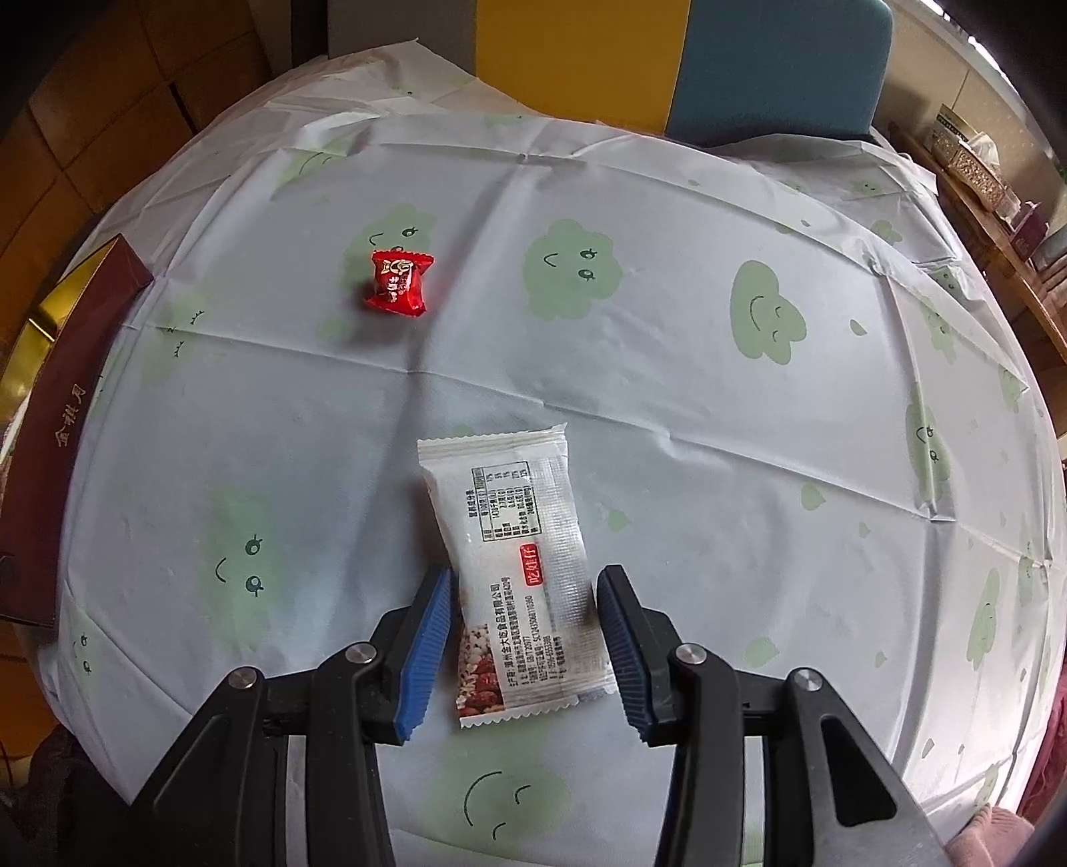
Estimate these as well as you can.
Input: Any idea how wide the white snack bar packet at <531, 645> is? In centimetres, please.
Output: Approx. 3.8 centimetres
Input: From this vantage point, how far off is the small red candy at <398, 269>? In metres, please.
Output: Approx. 0.155 metres
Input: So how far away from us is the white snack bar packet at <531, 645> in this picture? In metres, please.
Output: Approx. 0.112 metres
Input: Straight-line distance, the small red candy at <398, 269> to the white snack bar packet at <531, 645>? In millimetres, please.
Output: Approx. 154 millimetres
